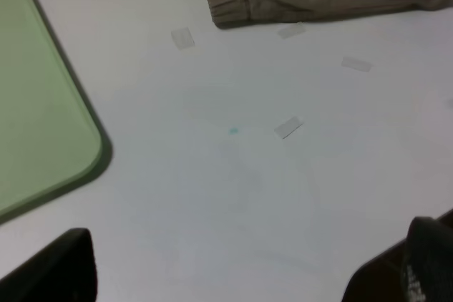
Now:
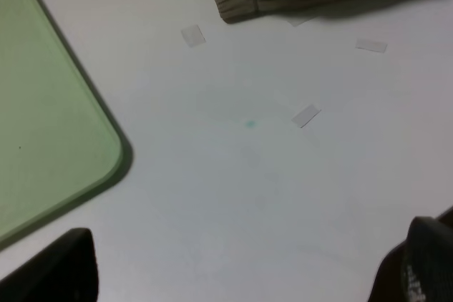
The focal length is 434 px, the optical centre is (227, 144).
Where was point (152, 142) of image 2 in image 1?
[133, 140]
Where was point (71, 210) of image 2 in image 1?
[45, 204]
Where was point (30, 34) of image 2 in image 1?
[17, 21]
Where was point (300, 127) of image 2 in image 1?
[282, 137]
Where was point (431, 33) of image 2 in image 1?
[415, 57]
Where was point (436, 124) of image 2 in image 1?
[413, 145]
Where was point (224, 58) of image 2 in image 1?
[212, 63]
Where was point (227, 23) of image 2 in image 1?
[219, 28]
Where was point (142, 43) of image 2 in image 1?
[131, 40]
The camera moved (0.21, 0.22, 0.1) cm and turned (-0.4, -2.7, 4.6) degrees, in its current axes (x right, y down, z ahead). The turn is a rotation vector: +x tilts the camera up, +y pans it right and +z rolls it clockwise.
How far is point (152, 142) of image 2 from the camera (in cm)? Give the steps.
Same point in image 1: (133, 140)
Lens distortion: small
With the camera's turn undone = (133, 140) rotated by (0.4, 2.7, -4.6) degrees = (154, 144)
Disparity in x = 154 - 152 = 2 px, too small to triangulate
Depth by eye: about 41.5 cm
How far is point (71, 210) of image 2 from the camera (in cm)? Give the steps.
Same point in image 1: (45, 204)
Lens distortion: small
With the camera's turn undone = (45, 204) rotated by (0.4, 2.7, -4.6) degrees = (74, 213)
Disparity in x = 74 - 71 = 3 px, too small to triangulate
Depth by eye: about 38.7 cm
